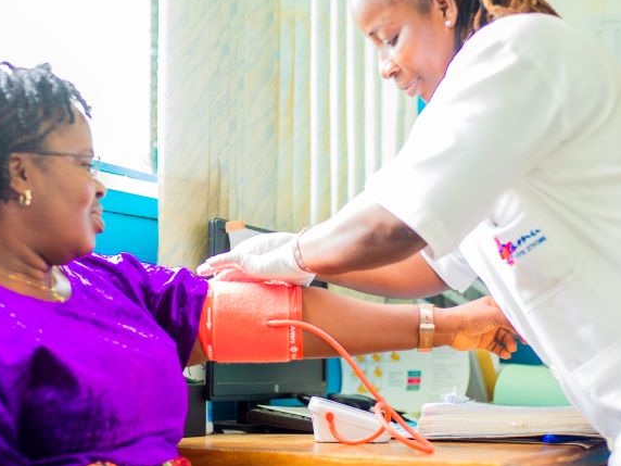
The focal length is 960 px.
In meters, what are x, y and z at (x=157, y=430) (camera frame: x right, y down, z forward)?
(-0.20, 0.26, 1.28)

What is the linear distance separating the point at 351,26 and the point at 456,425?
4.28 ft

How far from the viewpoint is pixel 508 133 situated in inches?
50.5

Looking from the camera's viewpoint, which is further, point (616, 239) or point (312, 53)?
point (312, 53)

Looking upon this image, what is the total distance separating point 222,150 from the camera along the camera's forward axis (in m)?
2.16

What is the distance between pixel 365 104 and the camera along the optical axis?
2.58 m

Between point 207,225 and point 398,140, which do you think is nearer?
point 207,225

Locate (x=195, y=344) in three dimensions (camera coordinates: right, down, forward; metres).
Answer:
(-0.18, 0.18, 1.53)

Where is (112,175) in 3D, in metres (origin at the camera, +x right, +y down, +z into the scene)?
(-0.41, -0.12, 1.95)

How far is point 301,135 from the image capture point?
2.44 meters

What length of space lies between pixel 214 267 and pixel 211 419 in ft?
2.07

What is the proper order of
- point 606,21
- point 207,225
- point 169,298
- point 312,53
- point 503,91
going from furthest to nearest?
1. point 606,21
2. point 312,53
3. point 207,225
4. point 169,298
5. point 503,91

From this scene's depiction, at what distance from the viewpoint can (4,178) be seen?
126cm

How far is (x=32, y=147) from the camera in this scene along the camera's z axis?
1283mm

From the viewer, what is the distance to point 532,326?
4.62 feet

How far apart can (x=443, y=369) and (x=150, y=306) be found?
1217mm

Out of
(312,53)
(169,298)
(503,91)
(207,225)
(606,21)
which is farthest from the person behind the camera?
(606,21)

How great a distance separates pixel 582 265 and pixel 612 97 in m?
0.24

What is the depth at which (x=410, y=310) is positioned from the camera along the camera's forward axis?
5.49 feet

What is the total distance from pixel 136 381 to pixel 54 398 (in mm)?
133

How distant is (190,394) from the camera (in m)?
1.75

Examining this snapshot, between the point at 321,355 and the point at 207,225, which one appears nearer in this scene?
the point at 321,355

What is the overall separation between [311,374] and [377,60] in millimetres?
874
